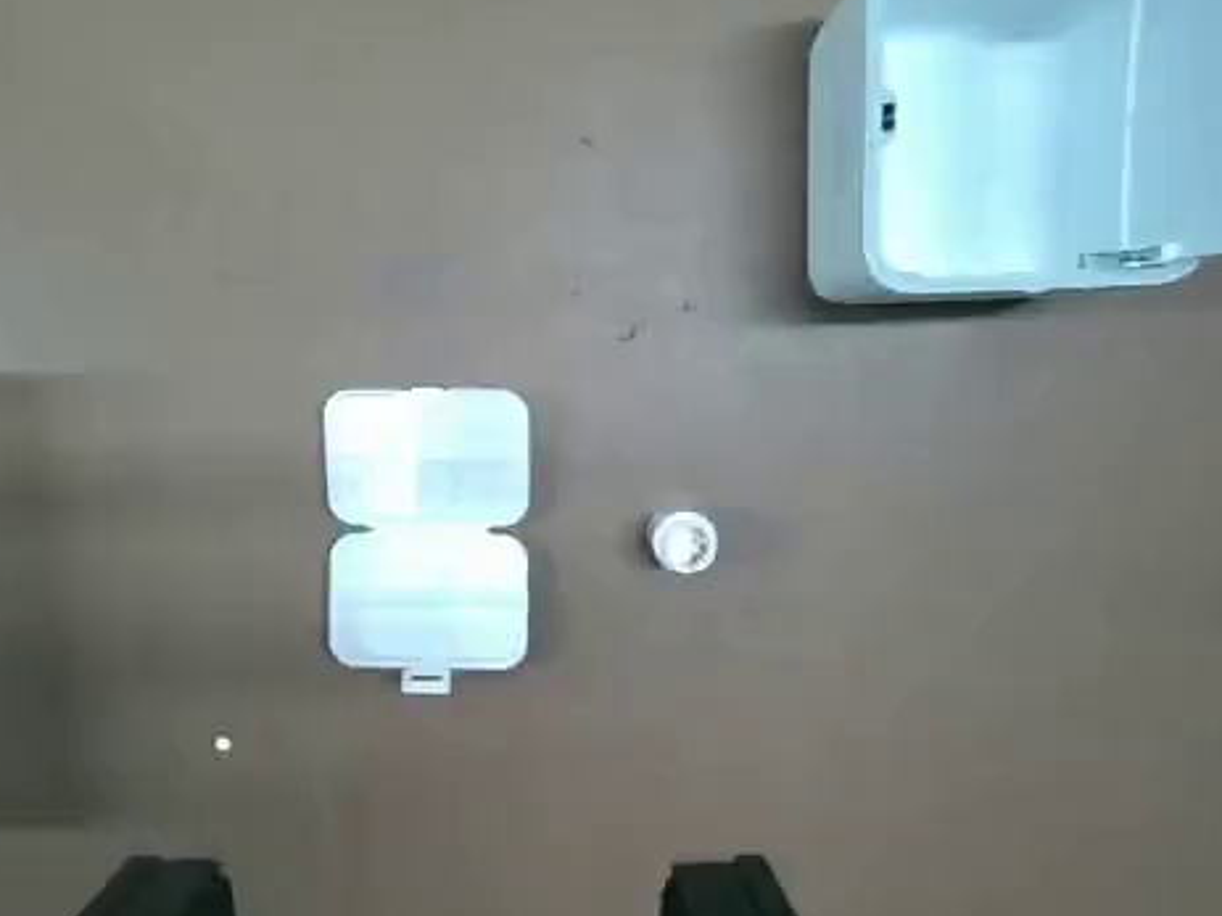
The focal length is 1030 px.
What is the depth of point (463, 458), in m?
0.55
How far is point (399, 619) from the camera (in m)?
0.57
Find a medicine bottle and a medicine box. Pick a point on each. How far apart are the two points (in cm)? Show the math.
Medicine bottle: pixel (684, 542), depth ≈ 53.6 cm
Medicine box: pixel (423, 537), depth ≈ 56.5 cm
Difference across the image ≈ 13.9 cm
Depth difference = 56.5 - 53.6 = 2.9 cm
Straight-line distance = √(difference across the image² + depth difference²) = √(13.9² + 2.9²) = 14.2 cm
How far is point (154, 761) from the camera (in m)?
0.61
